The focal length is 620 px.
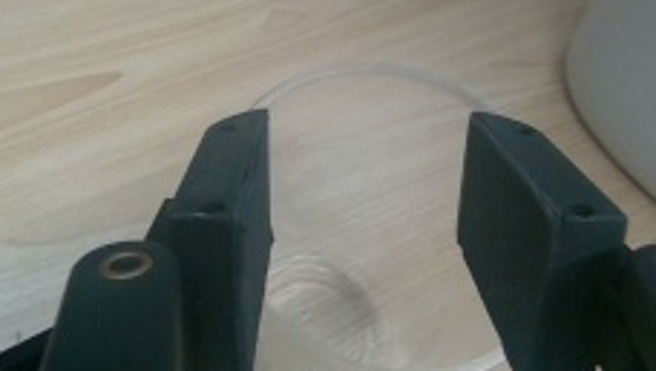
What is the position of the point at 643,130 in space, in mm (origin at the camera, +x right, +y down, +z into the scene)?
(124, -22, 247)

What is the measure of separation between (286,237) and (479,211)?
0.373 ft

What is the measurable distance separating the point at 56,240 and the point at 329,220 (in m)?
0.089

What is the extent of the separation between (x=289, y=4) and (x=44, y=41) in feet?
0.335

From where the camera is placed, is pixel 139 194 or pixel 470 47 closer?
pixel 139 194

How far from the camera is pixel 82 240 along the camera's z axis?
20.1 centimetres

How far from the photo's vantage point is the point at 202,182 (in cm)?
8.5

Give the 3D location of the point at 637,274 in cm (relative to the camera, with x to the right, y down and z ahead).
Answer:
(3.5, 1.0, 7.3)

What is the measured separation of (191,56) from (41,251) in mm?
95

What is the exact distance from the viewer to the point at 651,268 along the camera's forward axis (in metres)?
0.073

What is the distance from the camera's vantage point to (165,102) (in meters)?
0.232

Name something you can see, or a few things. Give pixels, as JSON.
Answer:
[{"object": "clear plastic cup", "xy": [369, 231]}]

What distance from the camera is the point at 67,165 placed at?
0.211 m

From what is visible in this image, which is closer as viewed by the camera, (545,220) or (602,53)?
(545,220)

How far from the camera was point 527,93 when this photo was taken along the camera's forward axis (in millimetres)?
274

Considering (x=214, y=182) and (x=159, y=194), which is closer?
(x=214, y=182)

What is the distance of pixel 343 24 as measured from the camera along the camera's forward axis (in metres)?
0.270

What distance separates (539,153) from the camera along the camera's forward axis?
95 mm
